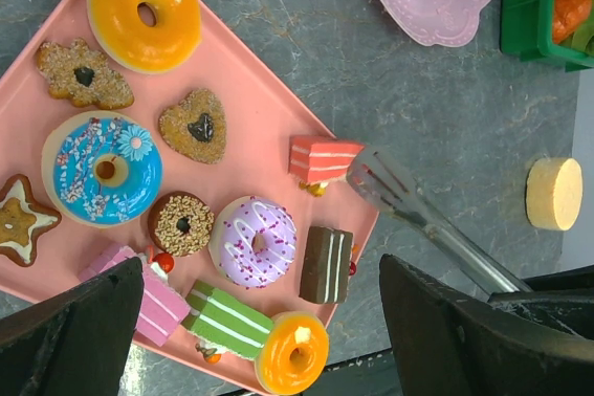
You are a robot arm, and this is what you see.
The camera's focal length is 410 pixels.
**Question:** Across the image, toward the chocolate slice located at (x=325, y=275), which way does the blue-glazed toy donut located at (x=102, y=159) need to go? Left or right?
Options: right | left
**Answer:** right

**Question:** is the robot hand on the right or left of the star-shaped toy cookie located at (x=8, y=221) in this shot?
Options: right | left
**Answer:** right

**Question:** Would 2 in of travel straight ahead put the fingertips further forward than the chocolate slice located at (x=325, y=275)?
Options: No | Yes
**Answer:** No

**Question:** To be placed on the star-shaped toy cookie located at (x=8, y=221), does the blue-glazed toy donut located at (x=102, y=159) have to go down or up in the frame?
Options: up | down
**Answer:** down

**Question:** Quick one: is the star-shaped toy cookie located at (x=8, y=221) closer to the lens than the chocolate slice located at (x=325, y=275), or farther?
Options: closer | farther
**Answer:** closer

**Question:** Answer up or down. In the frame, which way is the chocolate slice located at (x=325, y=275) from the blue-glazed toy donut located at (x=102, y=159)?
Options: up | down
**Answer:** down

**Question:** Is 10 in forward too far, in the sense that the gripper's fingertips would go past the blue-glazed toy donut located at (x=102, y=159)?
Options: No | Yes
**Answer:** Yes

